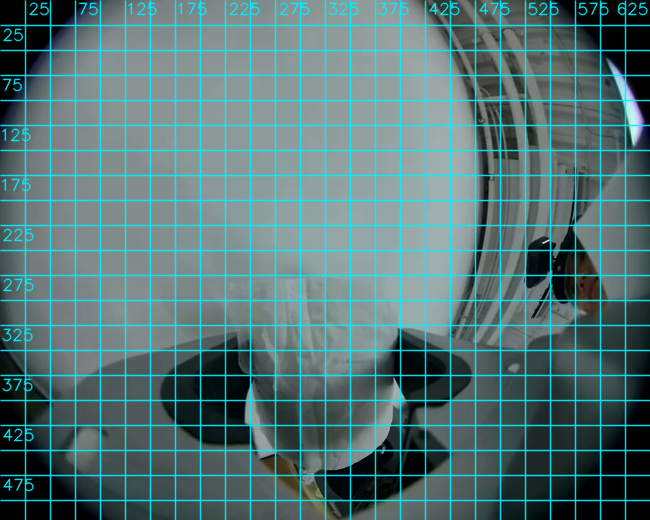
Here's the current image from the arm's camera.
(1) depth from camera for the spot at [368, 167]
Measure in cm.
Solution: 24.5
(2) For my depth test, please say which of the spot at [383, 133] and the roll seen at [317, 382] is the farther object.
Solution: spot at [383, 133]
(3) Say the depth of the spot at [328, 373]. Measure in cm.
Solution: 6.0
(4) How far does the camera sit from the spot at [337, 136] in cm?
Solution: 20.2
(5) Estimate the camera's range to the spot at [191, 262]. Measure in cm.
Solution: 15.3
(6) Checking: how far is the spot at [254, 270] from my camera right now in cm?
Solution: 19.6
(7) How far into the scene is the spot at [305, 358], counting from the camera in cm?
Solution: 6.1
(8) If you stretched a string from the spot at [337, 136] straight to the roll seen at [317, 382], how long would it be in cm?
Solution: 28.6
